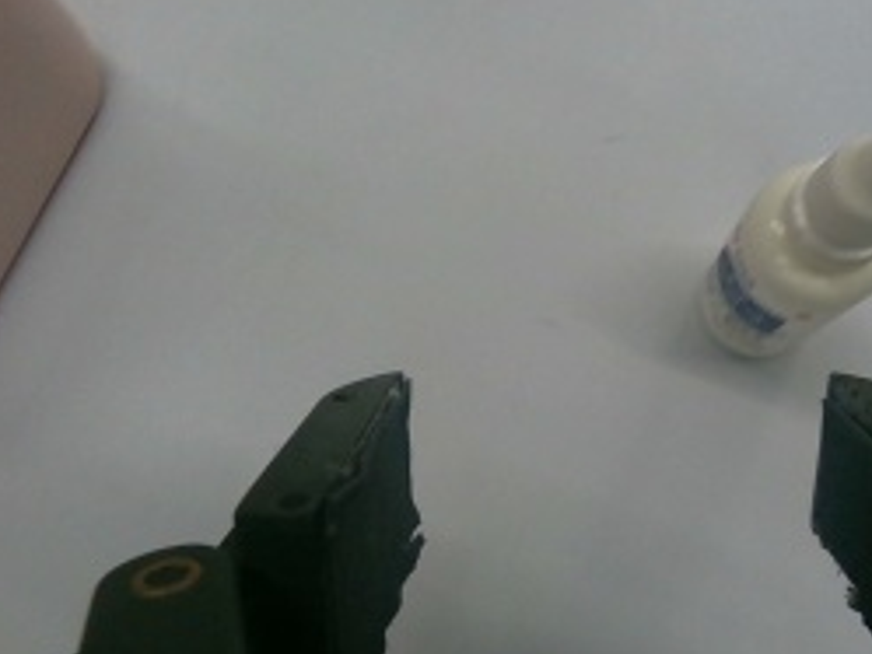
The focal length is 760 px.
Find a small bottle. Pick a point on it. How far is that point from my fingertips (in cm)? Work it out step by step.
Where the fingertips would meet: at (608, 428), depth ≈ 11.2 cm
Small bottle: at (803, 260), depth ≈ 14.3 cm
Ahead = object depth - fingertip depth = 14.3 - 11.2 = 3.1 cm
Right of the fingertips ≈ 3.9 cm
Down from the fingertips ≈ -3.0 cm
Distance = sqrt(ahead^2 + right^2 + down^2) = sqrt(3.1^2 + 3.9^2 + (-3.0)^2) = 5.8 cm
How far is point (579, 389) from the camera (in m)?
0.19
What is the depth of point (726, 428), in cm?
19.3
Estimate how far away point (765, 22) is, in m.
0.21
